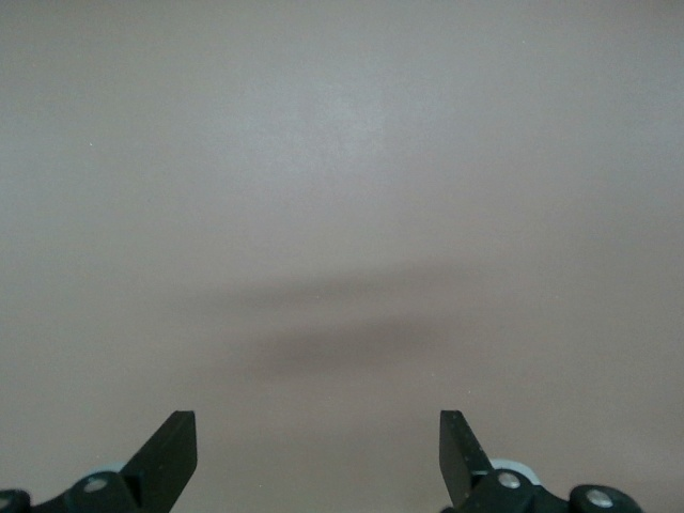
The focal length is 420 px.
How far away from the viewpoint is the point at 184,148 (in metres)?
0.535

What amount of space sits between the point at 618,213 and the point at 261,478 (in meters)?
0.636

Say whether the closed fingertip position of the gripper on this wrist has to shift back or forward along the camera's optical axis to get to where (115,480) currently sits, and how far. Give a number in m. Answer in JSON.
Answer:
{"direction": "back", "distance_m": 0.058}

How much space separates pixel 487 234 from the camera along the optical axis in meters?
0.564

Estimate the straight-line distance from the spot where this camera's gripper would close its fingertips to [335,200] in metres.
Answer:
0.412

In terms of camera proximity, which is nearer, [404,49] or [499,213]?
[404,49]

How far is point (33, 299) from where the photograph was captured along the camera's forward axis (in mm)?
562

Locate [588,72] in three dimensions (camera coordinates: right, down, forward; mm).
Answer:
(316, -245, 533)

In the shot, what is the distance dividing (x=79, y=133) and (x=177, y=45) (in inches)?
6.68

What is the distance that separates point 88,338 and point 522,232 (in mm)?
618

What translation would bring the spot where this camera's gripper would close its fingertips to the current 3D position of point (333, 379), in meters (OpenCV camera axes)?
(-0.006, 0.107, 0.427)

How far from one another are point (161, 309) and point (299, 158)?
0.918 ft

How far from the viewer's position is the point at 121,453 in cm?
60.2

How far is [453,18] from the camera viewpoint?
0.518 meters

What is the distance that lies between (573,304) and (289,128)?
0.461 meters

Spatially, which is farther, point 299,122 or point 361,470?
point 361,470

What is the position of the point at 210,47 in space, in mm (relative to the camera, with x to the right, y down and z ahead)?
(-170, -268, 516)

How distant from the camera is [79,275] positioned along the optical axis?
0.558 metres

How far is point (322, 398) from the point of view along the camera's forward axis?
1.954 feet

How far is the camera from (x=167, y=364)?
0.581 m

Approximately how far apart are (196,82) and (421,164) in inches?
12.09

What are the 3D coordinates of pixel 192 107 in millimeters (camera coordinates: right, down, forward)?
(-195, -197, 527)

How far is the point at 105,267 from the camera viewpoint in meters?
0.557

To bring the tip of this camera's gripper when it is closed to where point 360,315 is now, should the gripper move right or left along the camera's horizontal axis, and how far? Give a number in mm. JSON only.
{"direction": "right", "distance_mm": 32}

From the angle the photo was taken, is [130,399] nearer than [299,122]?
No
